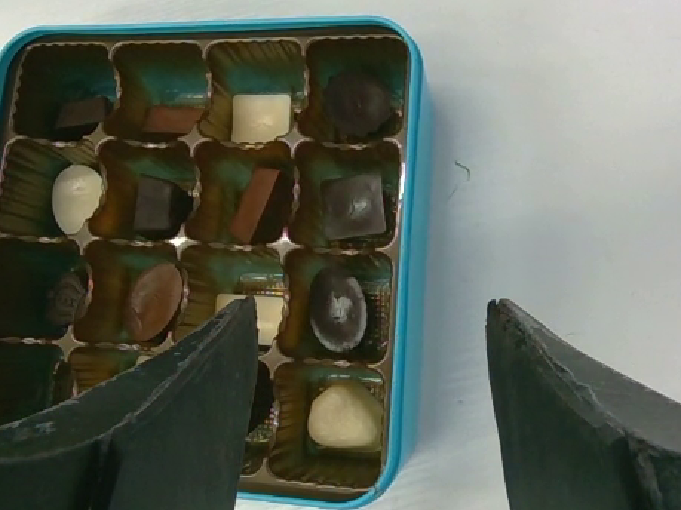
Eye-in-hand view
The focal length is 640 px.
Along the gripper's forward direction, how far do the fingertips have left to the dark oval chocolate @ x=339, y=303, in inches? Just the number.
2.4
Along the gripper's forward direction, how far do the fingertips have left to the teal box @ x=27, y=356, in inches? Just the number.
2.0
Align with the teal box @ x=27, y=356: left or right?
left
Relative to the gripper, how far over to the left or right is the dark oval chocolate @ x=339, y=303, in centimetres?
left: 1.4
